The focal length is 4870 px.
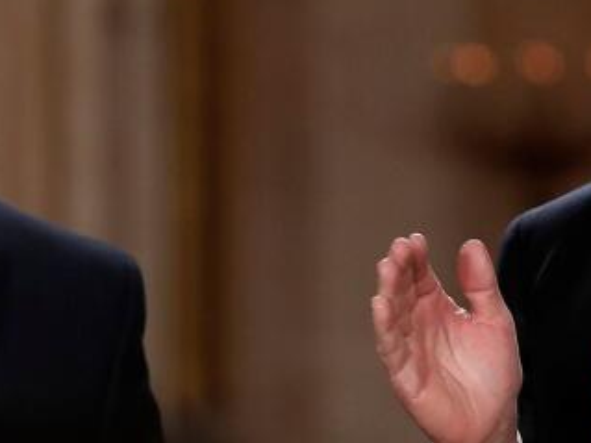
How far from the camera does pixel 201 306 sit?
1995cm

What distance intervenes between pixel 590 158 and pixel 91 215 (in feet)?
11.6

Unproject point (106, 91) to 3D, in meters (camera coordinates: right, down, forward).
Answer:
(-0.72, -0.49, 18.46)

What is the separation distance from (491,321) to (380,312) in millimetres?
182

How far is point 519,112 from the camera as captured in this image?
20719 millimetres

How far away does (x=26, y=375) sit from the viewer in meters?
5.50

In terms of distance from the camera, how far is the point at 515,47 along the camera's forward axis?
68.5ft

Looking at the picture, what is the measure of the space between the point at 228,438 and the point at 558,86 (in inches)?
739

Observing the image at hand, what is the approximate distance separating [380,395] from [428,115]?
4.08ft

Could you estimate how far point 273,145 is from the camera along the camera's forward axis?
2088 cm

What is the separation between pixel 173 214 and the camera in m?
19.8

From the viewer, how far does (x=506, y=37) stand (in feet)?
68.5

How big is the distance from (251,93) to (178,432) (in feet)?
61.5

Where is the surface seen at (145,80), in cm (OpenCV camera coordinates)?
(-60, -56, 1938)

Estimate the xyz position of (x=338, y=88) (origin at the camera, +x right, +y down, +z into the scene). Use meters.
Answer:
(0.18, -0.57, 20.83)

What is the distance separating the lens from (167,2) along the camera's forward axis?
65.1 ft

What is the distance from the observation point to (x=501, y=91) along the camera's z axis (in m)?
20.8

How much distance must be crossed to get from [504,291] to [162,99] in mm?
13718
